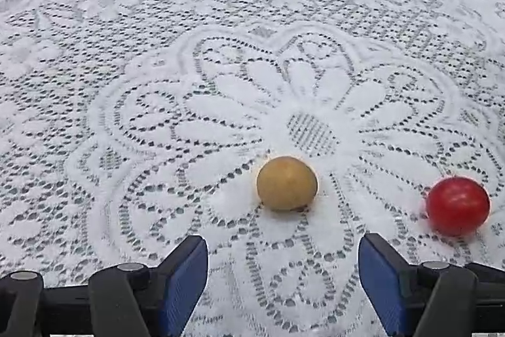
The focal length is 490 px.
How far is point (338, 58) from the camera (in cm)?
33.9
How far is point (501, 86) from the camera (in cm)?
34.4
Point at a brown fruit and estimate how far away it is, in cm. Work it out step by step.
Location: (287, 183)
Edges: (255, 184), (318, 184)
Apparent span = 318 − 255 = 63 px
Actual span ≈ 2.9 cm
Distance = focal length × actual span / apparent span = 490 × 2.9 / 63 = 22.6 cm
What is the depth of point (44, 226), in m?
0.20
